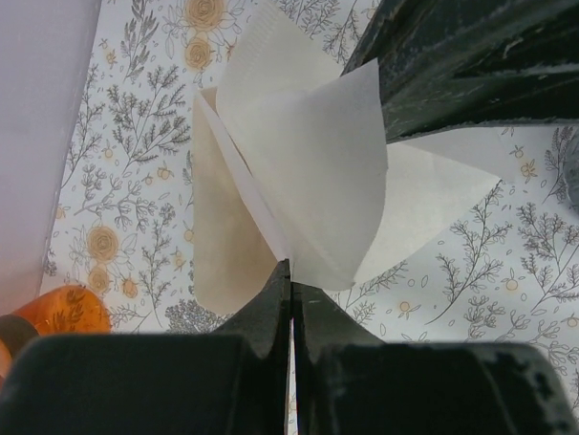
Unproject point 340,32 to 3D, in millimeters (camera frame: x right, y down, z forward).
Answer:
(45, -161, 326)

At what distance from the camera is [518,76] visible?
60mm

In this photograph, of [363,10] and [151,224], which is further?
[151,224]

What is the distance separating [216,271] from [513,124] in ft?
0.63

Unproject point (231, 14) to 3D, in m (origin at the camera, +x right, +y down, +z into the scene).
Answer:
(-0.054, -0.188, 0.349)

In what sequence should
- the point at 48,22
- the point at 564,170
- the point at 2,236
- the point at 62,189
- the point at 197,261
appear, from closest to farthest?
the point at 197,261, the point at 564,170, the point at 48,22, the point at 2,236, the point at 62,189

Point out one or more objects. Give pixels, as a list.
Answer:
- filter [302,163]

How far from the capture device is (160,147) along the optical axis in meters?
0.38

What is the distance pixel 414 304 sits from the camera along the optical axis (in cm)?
32.8

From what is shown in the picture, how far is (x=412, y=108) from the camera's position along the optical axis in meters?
0.07

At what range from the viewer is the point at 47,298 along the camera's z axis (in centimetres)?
39.1

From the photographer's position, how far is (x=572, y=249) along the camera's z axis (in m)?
0.29

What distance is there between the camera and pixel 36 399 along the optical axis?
0.03m

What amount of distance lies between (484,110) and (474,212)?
25.8 centimetres

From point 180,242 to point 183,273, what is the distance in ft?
0.11

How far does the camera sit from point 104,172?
15.62 inches

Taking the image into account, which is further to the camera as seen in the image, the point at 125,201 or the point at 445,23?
the point at 125,201

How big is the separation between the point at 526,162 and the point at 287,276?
266mm
